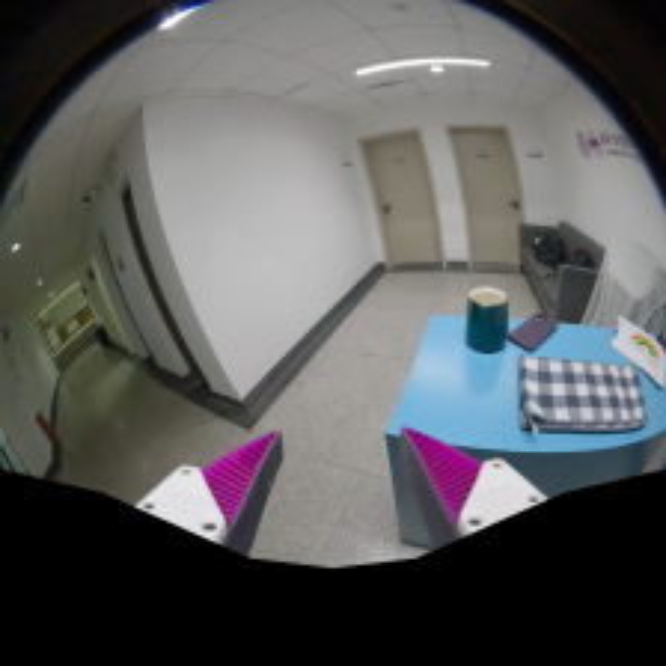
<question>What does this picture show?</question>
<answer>A gripper with magenta-lined fingers is in an indoor hallway beside a blue table holding a cup, a checked cloth item and a few other things, with two closed doors and a grey sofa in the background.</answer>
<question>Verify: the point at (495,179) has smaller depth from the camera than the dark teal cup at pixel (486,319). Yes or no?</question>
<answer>No</answer>
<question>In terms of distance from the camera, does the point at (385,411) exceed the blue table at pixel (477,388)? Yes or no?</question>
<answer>Yes</answer>
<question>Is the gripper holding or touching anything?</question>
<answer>No, its fingers are open with nothing between them.</answer>
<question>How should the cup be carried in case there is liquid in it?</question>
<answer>Upright and steady</answer>
